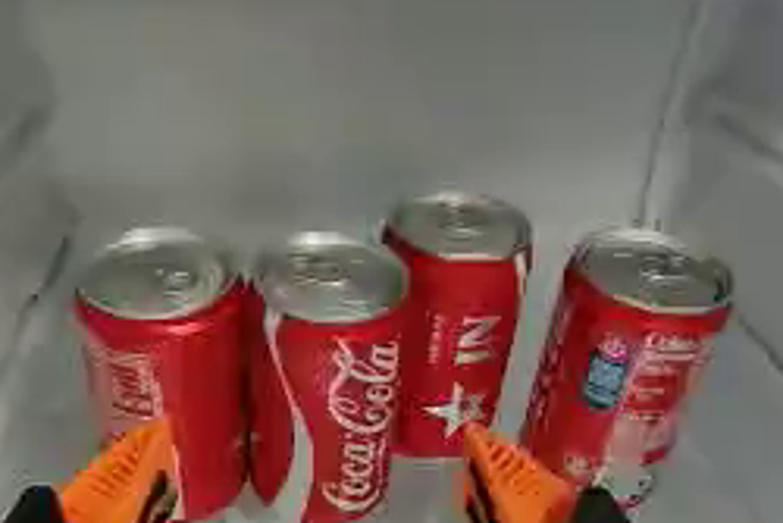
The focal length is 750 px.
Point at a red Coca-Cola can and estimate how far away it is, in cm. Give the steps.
Pixel: (158, 308)
Edge pixels: (89, 374), (242, 374)
Size in pixels = 242 - 89 = 153 px
Real size ≈ 5.3 cm
Depth = focal length * real size / size in pixels = 750 * 5.3 / 153 = 26.0 cm
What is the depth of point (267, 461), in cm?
28.8
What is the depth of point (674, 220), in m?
0.478
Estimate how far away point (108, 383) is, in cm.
26.0
